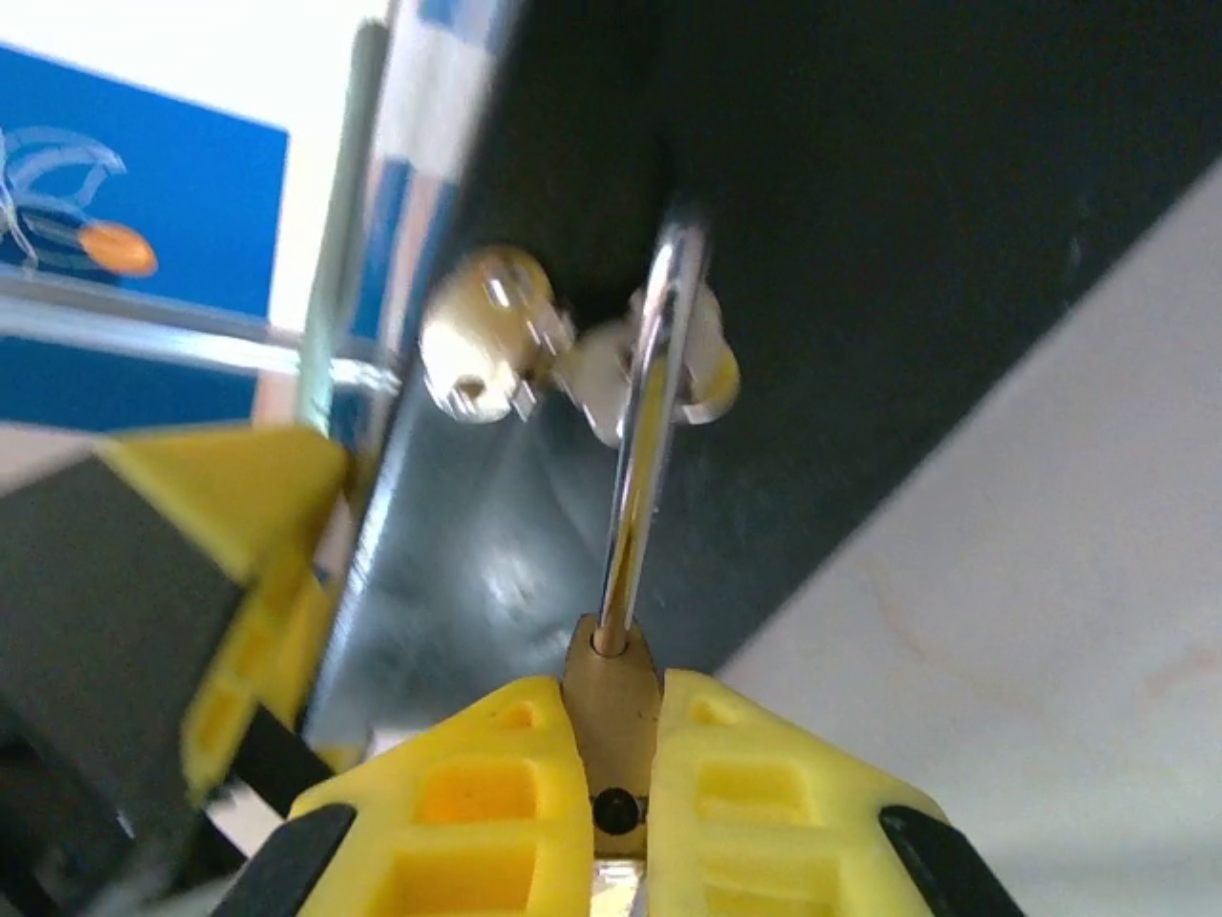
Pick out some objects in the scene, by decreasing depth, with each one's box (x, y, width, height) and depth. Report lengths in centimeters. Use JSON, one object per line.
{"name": "metal rod", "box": [0, 271, 399, 121], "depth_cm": 71.8}
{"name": "blue printed box", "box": [0, 44, 288, 386], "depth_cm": 62.2}
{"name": "shiny metal knob", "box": [554, 285, 187, 160], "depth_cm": 8.7}
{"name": "shiny metal knob", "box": [418, 246, 157, 176], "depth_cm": 8.5}
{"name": "metal rod", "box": [592, 204, 118, 453], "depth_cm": 7.5}

